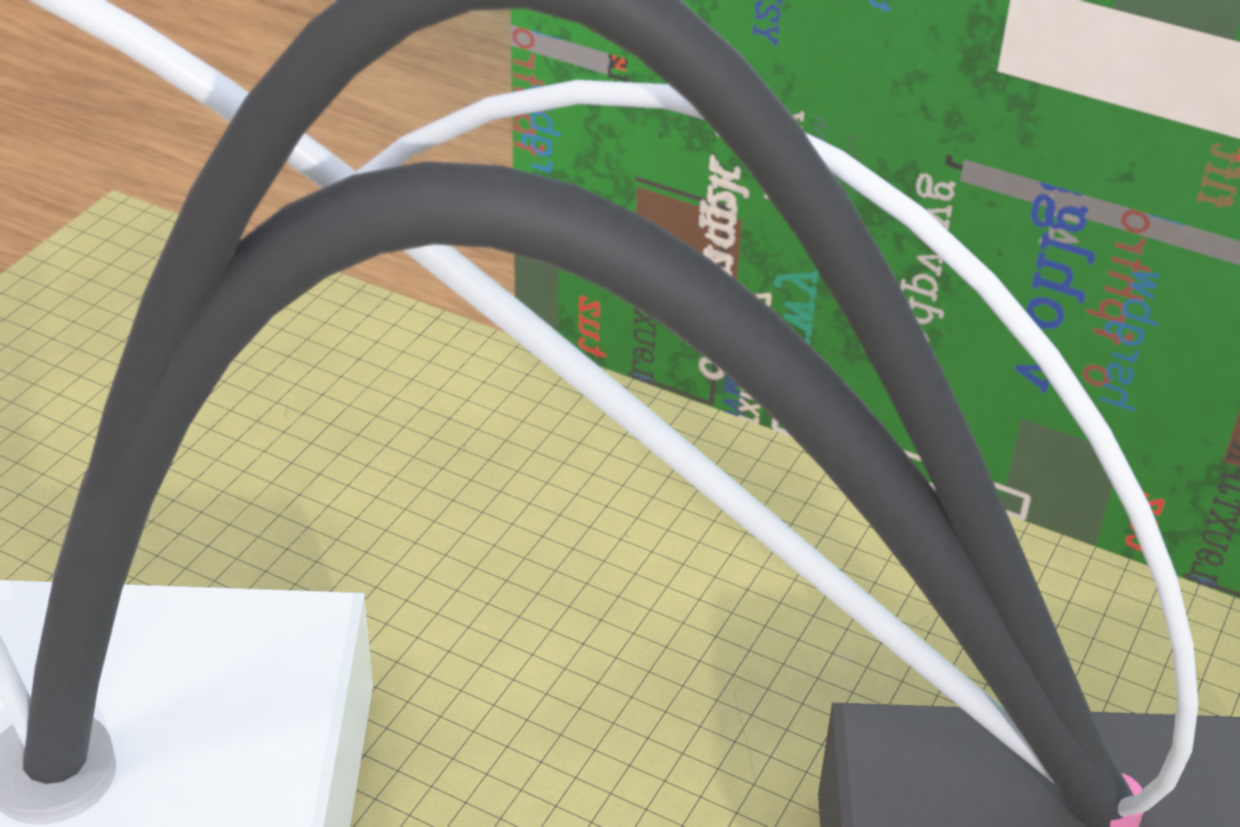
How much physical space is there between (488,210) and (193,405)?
0.064 m

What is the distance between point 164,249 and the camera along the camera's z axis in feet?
0.917

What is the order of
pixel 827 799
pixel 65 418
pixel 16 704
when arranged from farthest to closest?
pixel 65 418 > pixel 827 799 > pixel 16 704

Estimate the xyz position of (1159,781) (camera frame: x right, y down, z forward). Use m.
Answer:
(0.101, 0.069, 0.346)

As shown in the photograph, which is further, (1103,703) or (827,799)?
(1103,703)

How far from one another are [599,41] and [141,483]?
0.541m

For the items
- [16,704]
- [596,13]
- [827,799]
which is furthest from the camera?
[827,799]

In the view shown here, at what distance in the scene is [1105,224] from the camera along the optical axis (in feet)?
2.453

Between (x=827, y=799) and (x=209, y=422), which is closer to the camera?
(x=827, y=799)

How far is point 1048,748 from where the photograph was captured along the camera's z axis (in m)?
0.356

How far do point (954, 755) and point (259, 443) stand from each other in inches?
8.61

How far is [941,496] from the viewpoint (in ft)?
1.021

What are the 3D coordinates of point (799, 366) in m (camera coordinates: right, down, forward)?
(0.028, -0.007, 0.291)

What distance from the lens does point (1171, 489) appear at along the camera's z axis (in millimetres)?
809

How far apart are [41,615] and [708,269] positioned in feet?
0.674

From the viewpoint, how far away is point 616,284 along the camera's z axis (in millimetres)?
277

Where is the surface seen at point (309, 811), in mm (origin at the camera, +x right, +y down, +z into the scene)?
(-63, 80, 375)

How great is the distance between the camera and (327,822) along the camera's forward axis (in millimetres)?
381

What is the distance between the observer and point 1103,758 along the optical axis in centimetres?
36.3

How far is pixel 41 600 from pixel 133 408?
137 millimetres

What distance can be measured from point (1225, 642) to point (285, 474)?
0.249m

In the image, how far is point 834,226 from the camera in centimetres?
26.9
